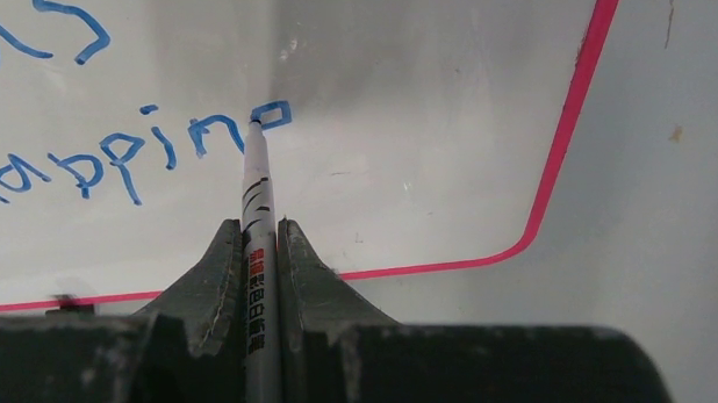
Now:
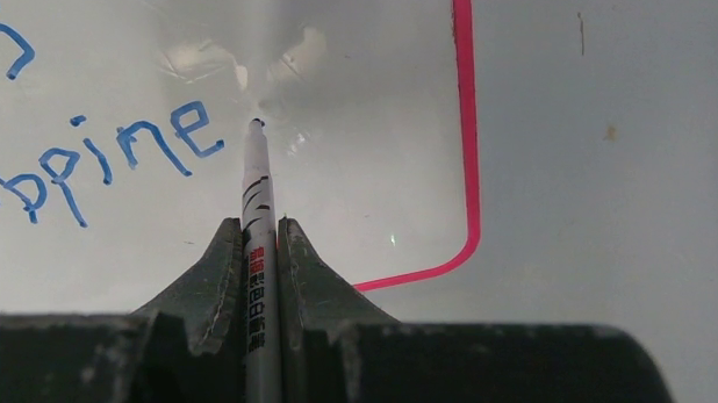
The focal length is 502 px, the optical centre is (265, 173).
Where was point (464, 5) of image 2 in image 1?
[599, 31]
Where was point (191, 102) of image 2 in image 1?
[276, 101]
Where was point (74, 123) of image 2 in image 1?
[144, 112]
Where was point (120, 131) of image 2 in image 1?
[193, 123]
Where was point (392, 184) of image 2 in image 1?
[464, 188]
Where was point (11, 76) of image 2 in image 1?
[79, 60]
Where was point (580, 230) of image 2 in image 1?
[624, 228]
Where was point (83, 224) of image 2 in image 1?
[137, 202]
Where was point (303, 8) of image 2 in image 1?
[424, 19]
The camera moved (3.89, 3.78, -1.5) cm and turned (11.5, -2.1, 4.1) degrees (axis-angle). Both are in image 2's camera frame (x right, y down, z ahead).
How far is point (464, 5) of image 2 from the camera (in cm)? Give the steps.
In image 1: (599, 31)
Lens distortion: small
With the camera's turn undone = (599, 31) rotated by (-11.5, 2.1, -4.1) degrees = (605, 110)
Shift in x = 605 - 464 = 141 px
Pixels from centre = 605 - 265 = 340 px
Depth = (focal length * move right - pixels from centre * move ahead) / shift = (502 * 3.89 - 340 * (-1.5)) / 141 = (1952.78 - (-510)) / 141 = 2462.78 / 141 = 17.5 cm
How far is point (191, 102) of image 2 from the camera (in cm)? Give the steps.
In image 1: (276, 101)
Lens distortion: small
With the camera's turn undone = (276, 101) rotated by (-11.5, 2.1, -4.1) degrees = (293, 201)
Shift in x = 293 - 191 = 102 px
Pixels from centre = 293 - 265 = 28 px
Depth = (focal length * move right - pixels from centre * move ahead) / shift = (502 * 3.89 - 28 * (-1.5)) / 102 = (1952.78 - (-42)) / 102 = 1994.78 / 102 = 19.6 cm
